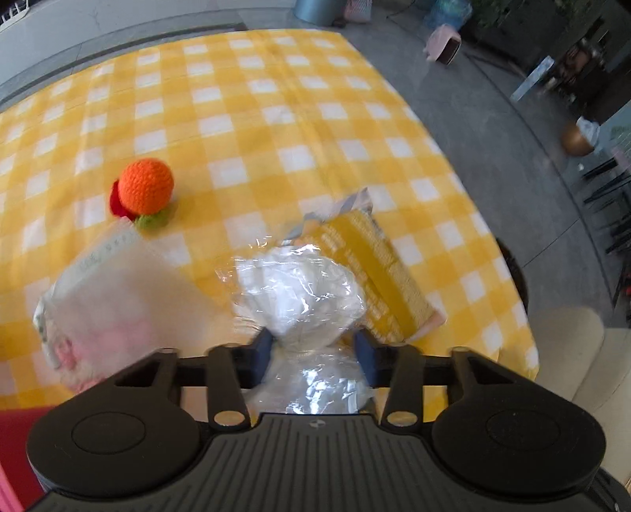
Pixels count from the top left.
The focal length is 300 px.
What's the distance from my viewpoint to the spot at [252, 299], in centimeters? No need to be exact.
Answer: 13
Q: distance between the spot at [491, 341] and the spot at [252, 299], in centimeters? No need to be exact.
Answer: 23
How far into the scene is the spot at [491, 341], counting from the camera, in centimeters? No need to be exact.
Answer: 23
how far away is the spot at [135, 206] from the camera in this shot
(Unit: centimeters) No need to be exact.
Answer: 16
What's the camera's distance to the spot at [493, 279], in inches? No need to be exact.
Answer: 10
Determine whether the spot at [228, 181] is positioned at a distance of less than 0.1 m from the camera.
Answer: no
